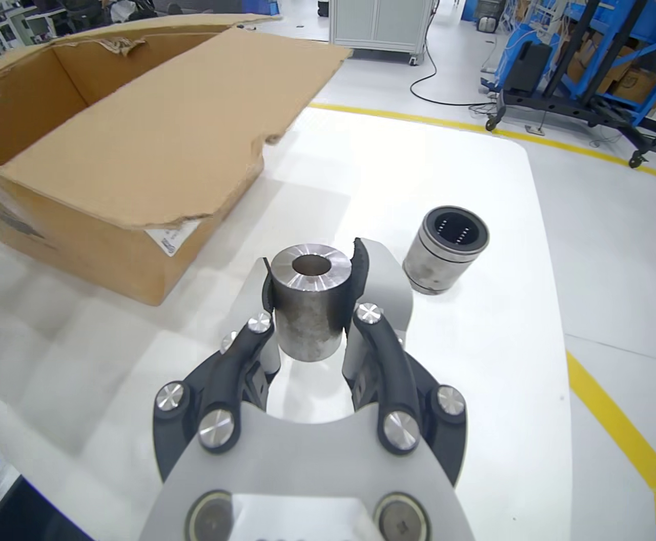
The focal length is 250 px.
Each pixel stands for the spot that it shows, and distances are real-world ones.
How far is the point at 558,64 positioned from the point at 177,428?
2.571m

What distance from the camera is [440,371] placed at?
0.195 metres

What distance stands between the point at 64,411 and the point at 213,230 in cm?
20.7

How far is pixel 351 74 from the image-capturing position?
2.179m

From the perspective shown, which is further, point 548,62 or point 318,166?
point 548,62

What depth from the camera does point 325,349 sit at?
12.2 cm

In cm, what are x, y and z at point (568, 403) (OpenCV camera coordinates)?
(20.1, 11.3, 17.4)

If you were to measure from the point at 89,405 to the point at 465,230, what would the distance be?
346 mm

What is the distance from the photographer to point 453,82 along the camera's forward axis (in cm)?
204.3

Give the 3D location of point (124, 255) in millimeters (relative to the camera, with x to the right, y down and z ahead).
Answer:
(-150, -5, 187)

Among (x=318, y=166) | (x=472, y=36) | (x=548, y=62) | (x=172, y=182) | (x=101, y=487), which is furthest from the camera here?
(x=472, y=36)

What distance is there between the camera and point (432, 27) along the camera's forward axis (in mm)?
3246

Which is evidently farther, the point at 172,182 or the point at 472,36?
the point at 472,36

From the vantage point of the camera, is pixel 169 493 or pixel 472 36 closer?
pixel 169 493

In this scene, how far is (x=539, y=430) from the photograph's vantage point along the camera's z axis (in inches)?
6.53

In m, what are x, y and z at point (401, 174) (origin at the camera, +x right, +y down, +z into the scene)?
(0.115, -0.121, 0.334)

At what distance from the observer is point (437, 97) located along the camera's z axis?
1862 mm

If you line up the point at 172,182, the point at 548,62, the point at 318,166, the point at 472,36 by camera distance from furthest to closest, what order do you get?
the point at 472,36 → the point at 548,62 → the point at 318,166 → the point at 172,182

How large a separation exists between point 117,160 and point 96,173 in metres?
0.012

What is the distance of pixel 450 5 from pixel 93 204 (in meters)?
6.557

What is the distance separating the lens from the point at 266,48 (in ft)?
0.661

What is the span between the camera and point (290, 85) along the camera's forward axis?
0.573ft
